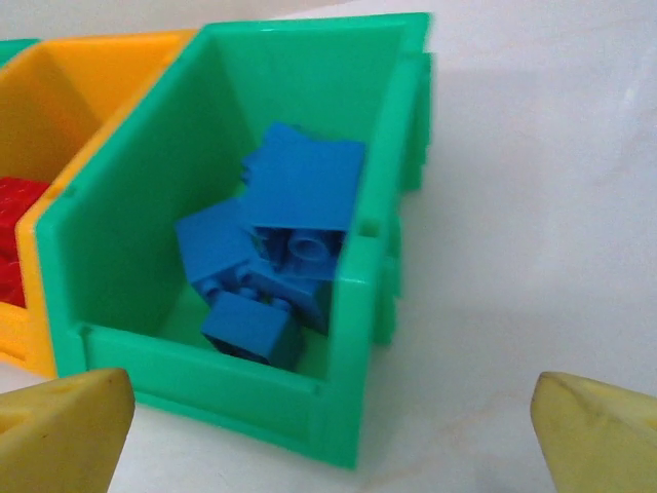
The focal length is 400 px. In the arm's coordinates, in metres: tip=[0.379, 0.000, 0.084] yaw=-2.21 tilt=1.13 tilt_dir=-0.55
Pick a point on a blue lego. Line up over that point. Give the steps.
Blue lego: pixel (249, 329)
Going straight down, the gripper lands at: (349, 422)
Offset right in the picture ≈ -0.037 m
Offset up in the picture ≈ 0.037 m
Picture right, in the arm's axes = (cos(yaw), sin(yaw)) = (cos(-2.21), sin(-2.21)) = (-0.597, -0.803)
Picture up, in the arm's axes = (-sin(yaw), cos(yaw)) = (0.803, -0.597)
Move = offset right × picture right + offset up × picture up = -0.037 × (-0.597, -0.803) + 0.037 × (0.803, -0.597) = (0.052, 0.008) m
Target = tip + move = (0.379, 0.000) + (0.052, 0.008) = (0.431, 0.008) m
Distance to move = √(0.052² + 0.008²) = 0.053 m
Lined up already (within 0.02 m)? 0.053 ≥ 0.02, so no
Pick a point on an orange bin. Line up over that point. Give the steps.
Orange bin: pixel (69, 91)
Going straight down, the gripper lands at: (349, 422)
Offset right in the picture ≈ -0.176 m
Offset up in the picture ≈ 0.205 m
Picture right, in the arm's axes = (cos(yaw), sin(yaw)) = (cos(-2.21), sin(-2.21)) = (-0.597, -0.803)
Picture up, in the arm's axes = (-sin(yaw), cos(yaw)) = (0.803, -0.597)
Move = offset right × picture right + offset up × picture up = -0.176 × (-0.597, -0.803) + 0.205 × (0.803, -0.597) = (0.270, 0.019) m
Target = tip + move = (0.379, 0.000) + (0.270, 0.019) = (0.649, 0.019) m
Distance to move = √(0.270² + 0.019²) = 0.271 m
Lined up already (within 0.02 m)? 0.271 ≥ 0.02, so no
